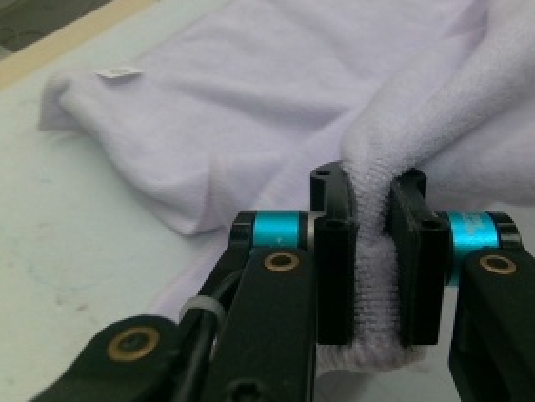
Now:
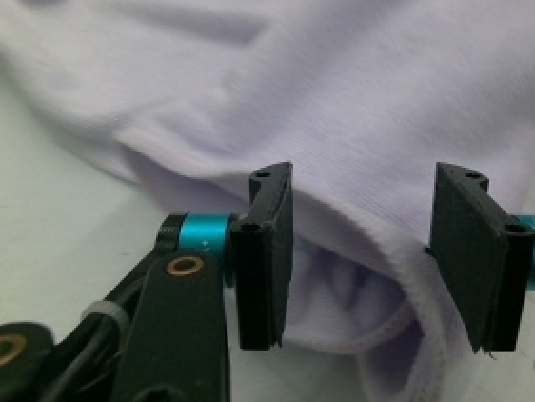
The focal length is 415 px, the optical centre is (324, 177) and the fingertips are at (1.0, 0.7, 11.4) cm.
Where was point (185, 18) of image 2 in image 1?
[232, 95]
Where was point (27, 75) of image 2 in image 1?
[113, 148]
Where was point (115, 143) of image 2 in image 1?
[178, 203]
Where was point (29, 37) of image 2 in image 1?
[112, 114]
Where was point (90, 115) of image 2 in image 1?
[160, 180]
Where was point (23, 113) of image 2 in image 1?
[109, 178]
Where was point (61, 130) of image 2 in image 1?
[138, 192]
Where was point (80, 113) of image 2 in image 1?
[152, 176]
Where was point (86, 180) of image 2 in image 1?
[157, 232]
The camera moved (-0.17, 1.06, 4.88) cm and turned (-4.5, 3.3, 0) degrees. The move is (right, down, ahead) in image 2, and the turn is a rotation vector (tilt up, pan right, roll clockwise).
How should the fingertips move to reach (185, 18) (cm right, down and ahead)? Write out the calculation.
Match in image 1: (232, 95)
Lens distortion: small
Without the rotation = (232, 95) rotated by (4.5, -3.3, 0) degrees = (205, 59)
Disparity in y = 59 - 18 = 41 px
Pixels from centre = 59 - 177 = -118 px
Depth = (focal length · move down - pixels from centre · move ahead) / disparity = (415 · 1.06 - (-118) · 4.88) / 41 = (439.9 - (-575.84)) / 41 = 1015.74 / 41 = 24.8 cm
Right of the camera = (x - centre x) · depth / focal length = (185 - 324) · 24.8 / 415 = -8.3 cm
Down from the camera = (y - centre y) · depth / focal length = (18 - 177) · 24.8 / 415 = -9.5 cm
Offset = (right, down, depth) - fingertips = (-8.3, -9.5, 24.8) - (1.0, 0.7, 11.4) = (-9.3, -10.2, 13.4) cm
Between the fingers? no
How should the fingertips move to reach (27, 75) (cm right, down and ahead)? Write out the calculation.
Match in image 1: (113, 148)
Lens distortion: small
Without the rotation = (113, 148) rotated by (4.5, -3.3, 0) degrees = (80, 114)
Disparity in x = 80 - 27 = 53 px
Pixels from centre = 80 - 324 = -244 px
Depth = (focal length · move right - pixels from centre · move ahead) / disparity = (415 · (-0.17) - (-244) · 4.88) / 53 = (-70.55 - (-1190.72)) / 53 = 1120.17 / 53 = 21.1 cm
Right of the camera ≈ -15.3 cm
Down from the camera ≈ -5.3 cm
Offset = (right, down, depth) - fingertips = (-15.3, -5.3, 21.1) - (1.0, 0.7, 11.4) = (-16.3, -6.0, 9.7) cm
Between the fingers? no
